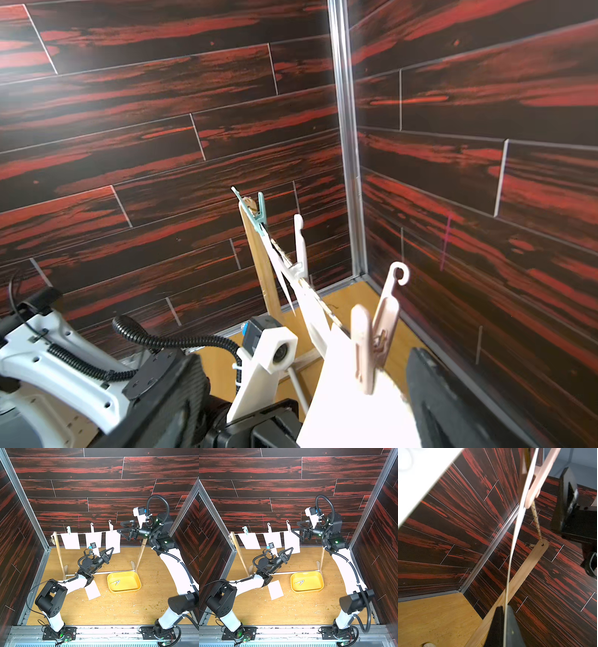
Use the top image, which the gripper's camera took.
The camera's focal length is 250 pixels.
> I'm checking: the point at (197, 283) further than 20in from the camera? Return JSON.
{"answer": true}
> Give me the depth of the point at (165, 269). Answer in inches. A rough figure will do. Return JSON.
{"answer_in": 30}
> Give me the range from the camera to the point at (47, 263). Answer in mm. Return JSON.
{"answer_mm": 646}
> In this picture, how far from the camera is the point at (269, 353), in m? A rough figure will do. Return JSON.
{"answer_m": 0.24}
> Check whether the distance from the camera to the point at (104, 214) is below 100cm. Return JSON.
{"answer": true}
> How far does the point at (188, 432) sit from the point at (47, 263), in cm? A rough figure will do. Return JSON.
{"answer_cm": 82}
